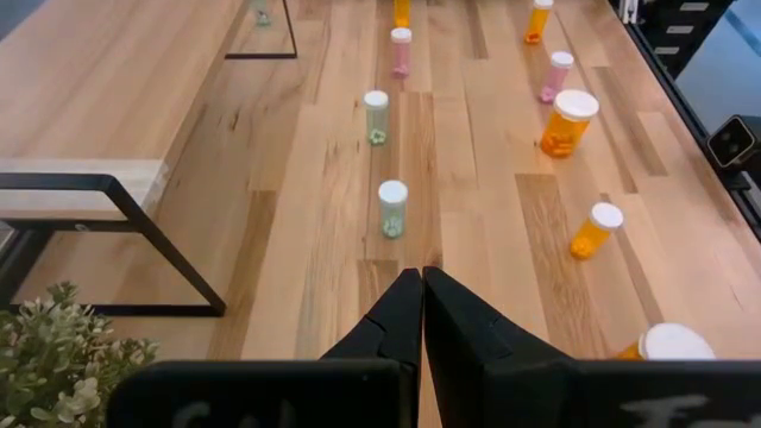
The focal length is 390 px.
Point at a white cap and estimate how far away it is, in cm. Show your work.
Position in the image: (670, 342)
Endpoints: (640, 341), (705, 341)
Size in pixels = 705 - 640 = 65 px
Real size ≈ 4.4 cm
Depth = focal length * real size / size in pixels = 390 * 4.4 / 65 = 26.4 cm
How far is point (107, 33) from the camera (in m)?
0.344
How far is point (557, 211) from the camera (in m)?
0.411
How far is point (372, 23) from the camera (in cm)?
63.1
